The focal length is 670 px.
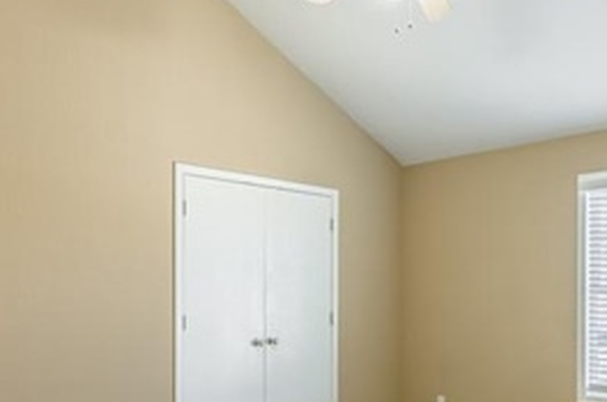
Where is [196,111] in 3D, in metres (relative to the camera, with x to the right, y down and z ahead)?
(-0.67, -0.58, 4.91)

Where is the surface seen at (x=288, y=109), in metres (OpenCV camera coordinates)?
(-0.07, -0.68, 5.39)

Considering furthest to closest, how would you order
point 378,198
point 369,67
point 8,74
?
point 378,198, point 369,67, point 8,74

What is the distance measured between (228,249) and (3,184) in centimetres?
144

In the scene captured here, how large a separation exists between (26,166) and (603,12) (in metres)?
3.35

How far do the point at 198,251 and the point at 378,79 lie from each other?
1.81 metres

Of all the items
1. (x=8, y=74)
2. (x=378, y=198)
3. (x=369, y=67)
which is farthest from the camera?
(x=378, y=198)

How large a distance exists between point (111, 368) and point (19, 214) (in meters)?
1.04

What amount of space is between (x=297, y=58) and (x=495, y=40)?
167cm

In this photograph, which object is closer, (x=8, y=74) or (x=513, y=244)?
(x=8, y=74)

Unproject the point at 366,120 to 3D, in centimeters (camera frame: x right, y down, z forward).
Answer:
(57, -66, 574)

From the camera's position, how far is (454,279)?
5551 mm

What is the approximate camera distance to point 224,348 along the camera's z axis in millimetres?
4857

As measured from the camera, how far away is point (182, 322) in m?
4.67

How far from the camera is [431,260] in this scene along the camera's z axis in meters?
5.78

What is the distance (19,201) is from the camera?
414cm

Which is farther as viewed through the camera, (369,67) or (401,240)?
(401,240)

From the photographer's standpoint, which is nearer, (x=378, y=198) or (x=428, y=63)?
(x=428, y=63)

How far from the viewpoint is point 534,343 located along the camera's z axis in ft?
16.0

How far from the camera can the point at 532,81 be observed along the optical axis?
4.42 metres

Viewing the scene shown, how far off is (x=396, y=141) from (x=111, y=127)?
235 cm

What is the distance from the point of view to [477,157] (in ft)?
18.0

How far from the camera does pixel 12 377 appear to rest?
399 cm
